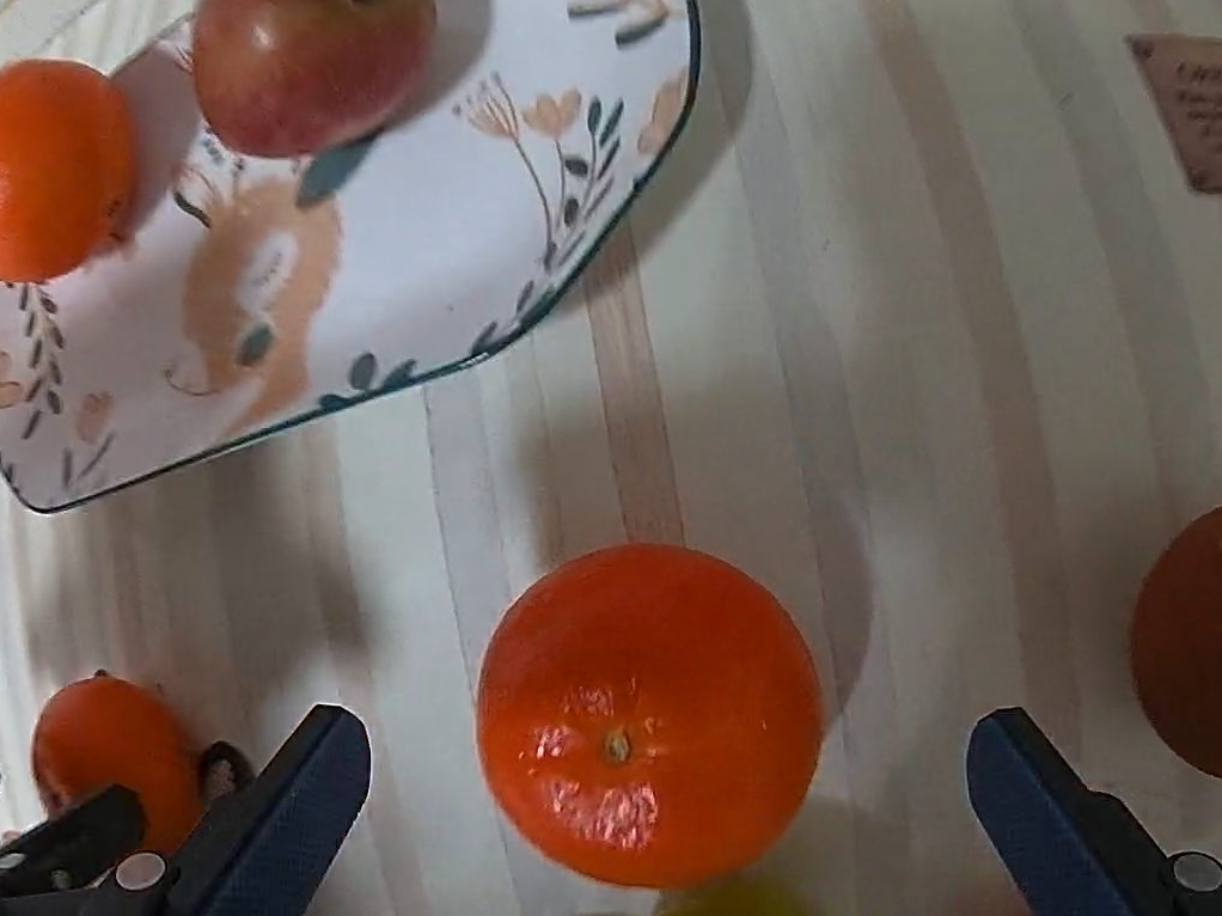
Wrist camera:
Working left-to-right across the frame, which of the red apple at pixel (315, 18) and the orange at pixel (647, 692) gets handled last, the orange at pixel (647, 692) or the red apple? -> The orange
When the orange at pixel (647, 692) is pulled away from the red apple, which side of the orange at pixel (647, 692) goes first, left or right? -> Right
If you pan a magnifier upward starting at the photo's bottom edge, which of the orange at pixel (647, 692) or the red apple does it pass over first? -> The orange
